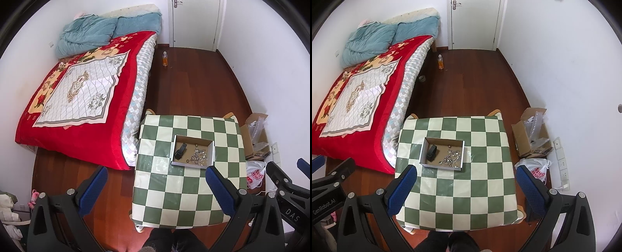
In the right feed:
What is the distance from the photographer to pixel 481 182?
1.639 feet

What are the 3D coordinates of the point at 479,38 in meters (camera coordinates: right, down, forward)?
(0.248, -1.741, 1.713)

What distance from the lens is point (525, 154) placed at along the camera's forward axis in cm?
89.0

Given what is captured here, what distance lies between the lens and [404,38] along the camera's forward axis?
3.999ft

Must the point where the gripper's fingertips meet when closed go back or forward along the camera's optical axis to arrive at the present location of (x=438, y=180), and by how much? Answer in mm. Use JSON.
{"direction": "forward", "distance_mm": 366}

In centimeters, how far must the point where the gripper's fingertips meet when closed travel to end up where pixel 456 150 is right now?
44.1

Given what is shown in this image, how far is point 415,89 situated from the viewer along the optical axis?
1.36 m

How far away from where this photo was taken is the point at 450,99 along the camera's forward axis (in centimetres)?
129.2

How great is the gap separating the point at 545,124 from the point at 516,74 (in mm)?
868

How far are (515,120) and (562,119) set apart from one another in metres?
0.54

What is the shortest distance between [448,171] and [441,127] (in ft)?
0.77

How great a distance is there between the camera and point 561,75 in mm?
653

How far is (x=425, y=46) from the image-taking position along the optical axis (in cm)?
110.9

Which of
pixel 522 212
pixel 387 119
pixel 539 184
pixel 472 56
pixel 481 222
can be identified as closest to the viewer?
pixel 539 184

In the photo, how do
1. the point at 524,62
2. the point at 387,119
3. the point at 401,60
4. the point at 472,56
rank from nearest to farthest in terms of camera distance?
the point at 387,119 < the point at 401,60 < the point at 524,62 < the point at 472,56

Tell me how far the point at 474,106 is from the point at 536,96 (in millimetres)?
690

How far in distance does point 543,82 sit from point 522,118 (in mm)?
434

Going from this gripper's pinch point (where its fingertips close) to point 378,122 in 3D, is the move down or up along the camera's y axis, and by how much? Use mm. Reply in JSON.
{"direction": "up", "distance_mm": 90}

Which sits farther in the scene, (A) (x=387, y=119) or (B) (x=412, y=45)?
(B) (x=412, y=45)

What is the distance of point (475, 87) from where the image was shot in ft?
4.59

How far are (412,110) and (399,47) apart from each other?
952 millimetres

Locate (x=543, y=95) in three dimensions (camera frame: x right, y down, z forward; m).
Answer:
(0.745, -0.356, 0.944)

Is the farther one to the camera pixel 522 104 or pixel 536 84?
pixel 522 104

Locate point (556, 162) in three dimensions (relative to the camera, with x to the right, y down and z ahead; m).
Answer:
(0.772, 0.264, 0.783)

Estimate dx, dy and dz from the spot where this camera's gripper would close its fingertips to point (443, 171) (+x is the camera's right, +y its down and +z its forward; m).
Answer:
(-0.105, 0.144, 0.387)

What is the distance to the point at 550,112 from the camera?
864mm

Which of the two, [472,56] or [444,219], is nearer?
[444,219]
